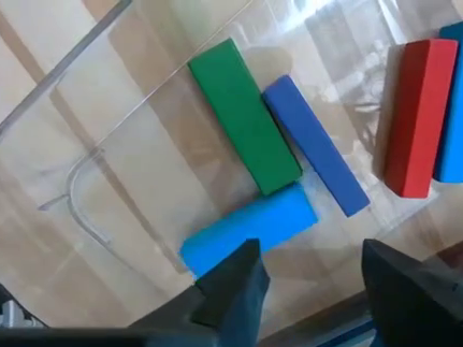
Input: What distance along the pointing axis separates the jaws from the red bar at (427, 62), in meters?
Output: 0.071 m
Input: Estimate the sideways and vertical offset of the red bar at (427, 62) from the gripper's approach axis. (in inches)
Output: Right: 2.1 in and up: 2.3 in
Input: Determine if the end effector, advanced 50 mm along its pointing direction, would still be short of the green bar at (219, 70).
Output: Yes
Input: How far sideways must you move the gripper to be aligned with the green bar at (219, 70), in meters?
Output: Left: 0.040 m
